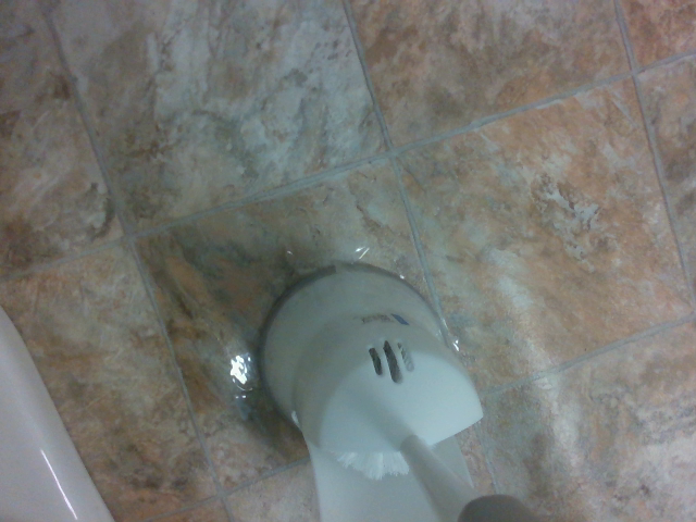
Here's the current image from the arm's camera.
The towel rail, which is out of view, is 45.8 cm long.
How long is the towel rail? The towel rail is 45.8 cm long.
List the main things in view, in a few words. toilet brush, white holder, tiled floor, white curved edge
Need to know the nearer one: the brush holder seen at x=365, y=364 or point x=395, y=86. The brush holder seen at x=365, y=364 is closer to the camera.
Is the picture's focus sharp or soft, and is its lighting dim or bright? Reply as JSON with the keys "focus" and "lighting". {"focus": "soft", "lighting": "dim"}
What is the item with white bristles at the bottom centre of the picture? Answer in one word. brush
